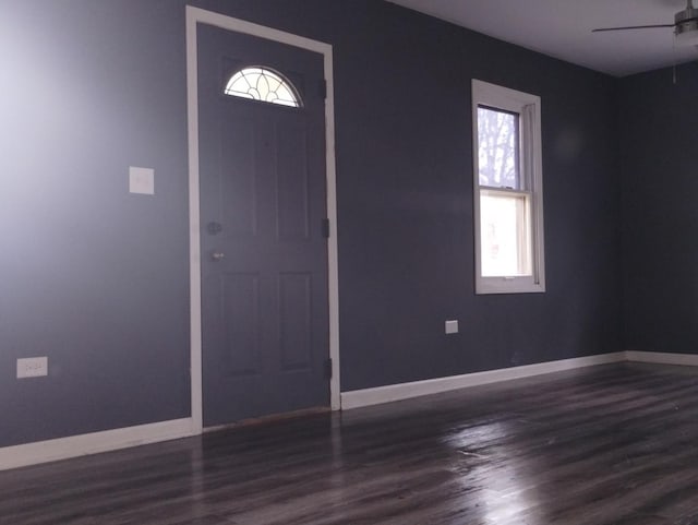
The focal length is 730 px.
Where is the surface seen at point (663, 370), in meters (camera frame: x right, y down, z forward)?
(2.73, 0.94, 6.31)

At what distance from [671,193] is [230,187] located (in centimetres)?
469

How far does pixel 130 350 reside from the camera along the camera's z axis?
3.71 m

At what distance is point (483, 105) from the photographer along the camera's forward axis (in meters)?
5.93

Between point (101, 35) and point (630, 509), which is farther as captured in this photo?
point (101, 35)

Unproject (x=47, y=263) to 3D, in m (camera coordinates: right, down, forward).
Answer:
(-1.43, 0.01, 3.45)

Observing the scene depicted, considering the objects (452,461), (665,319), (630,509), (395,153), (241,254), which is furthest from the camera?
(665,319)

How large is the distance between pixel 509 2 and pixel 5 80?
3486 millimetres

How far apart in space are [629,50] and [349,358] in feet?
12.8

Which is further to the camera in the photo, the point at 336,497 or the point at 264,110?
the point at 264,110

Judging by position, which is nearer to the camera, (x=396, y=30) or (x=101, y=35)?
(x=101, y=35)

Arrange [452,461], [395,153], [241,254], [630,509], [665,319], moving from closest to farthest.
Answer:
[630,509]
[452,461]
[241,254]
[395,153]
[665,319]

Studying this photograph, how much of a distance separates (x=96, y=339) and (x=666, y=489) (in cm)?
264

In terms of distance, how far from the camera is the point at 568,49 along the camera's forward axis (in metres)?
6.37

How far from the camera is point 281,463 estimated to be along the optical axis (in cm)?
328

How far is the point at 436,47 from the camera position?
18.0 ft

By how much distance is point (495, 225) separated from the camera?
19.9 ft

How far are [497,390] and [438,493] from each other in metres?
2.68

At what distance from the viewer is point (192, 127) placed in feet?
13.2

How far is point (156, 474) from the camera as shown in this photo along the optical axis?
312 centimetres

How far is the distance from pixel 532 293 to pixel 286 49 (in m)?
3.04

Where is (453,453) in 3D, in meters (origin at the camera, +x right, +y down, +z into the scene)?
(0.49, 0.90, 3.41)

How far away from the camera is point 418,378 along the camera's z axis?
5.21 metres
